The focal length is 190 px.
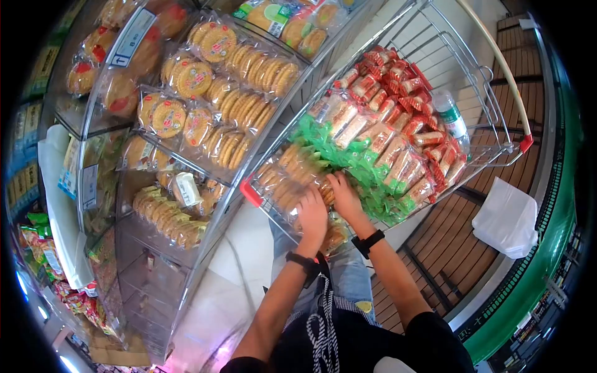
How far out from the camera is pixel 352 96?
0.405 m

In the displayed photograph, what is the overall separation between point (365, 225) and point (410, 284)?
0.174 meters

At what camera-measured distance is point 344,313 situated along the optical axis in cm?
39.4

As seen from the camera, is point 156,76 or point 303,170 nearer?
point 156,76

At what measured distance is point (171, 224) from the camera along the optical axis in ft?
1.485

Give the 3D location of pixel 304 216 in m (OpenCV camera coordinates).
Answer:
(0.017, 0.063, 0.472)

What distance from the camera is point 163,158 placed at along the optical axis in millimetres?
418

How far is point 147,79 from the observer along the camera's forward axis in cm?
26.9

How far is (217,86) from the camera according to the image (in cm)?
36.0

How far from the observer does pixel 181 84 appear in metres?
0.296

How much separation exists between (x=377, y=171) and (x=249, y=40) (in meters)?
0.403

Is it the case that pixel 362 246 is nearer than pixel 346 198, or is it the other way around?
pixel 362 246

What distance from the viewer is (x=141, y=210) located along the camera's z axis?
44.1 cm

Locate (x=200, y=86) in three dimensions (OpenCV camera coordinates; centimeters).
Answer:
(-20.9, -22.7, 33.2)

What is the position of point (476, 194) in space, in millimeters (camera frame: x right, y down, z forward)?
(1250, 25, 888)

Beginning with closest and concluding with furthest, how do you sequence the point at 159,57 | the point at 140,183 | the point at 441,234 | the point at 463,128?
the point at 159,57 → the point at 463,128 → the point at 140,183 → the point at 441,234

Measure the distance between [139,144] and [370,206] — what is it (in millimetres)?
636

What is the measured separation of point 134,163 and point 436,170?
0.727 meters

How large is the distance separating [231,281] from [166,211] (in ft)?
4.251

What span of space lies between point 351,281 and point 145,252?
0.874m

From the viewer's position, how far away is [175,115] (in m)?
0.338

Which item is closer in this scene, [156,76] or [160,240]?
[156,76]

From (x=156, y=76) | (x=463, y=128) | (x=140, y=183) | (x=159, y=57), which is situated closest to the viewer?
(x=159, y=57)
